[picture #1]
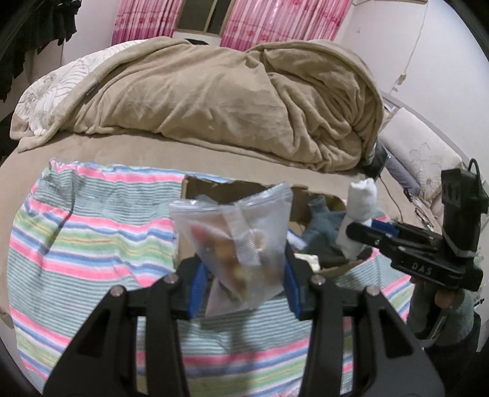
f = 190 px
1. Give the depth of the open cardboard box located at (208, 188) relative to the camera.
Looking through the camera, the open cardboard box located at (208, 188) is about 22.8 cm away.
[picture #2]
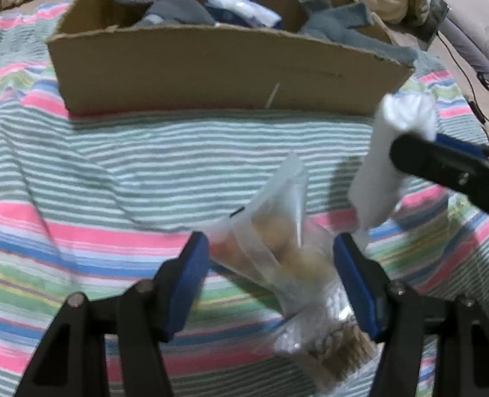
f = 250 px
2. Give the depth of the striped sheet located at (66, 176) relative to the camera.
From the viewpoint of this photo, the striped sheet located at (66, 176) is 12.2 cm away.
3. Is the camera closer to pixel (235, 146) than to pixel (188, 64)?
No.
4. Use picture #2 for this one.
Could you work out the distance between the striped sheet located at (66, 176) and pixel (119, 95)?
The real-world distance between the striped sheet located at (66, 176) and pixel (119, 95) is approximately 5.9 cm.
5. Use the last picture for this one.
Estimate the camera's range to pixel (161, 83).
The camera sees pixel (161, 83) at a depth of 13.0 cm.
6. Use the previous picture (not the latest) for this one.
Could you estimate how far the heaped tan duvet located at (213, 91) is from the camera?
In camera coordinates, the heaped tan duvet located at (213, 91) has a depth of 37.2 cm.
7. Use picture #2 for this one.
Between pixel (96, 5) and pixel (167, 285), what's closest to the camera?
For pixel (96, 5) versus pixel (167, 285), closer to the camera is pixel (167, 285).
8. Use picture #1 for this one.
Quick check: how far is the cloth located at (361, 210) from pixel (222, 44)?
Measured in 3D, the distance from the cloth located at (361, 210) to pixel (222, 44) is 281.6 cm.
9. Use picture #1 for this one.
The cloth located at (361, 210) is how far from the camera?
The distance between the lens and the cloth located at (361, 210) is 16.3 cm.
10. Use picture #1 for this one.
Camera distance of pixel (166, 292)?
Seen from the camera, pixel (166, 292) lies at a depth of 6.7 cm.
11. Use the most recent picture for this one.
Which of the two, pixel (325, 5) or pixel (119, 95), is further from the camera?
Of pixel (325, 5) and pixel (119, 95), the one sitting further away is pixel (325, 5).
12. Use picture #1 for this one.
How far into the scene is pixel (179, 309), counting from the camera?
The distance between the lens and pixel (179, 309) is 6.3 cm.
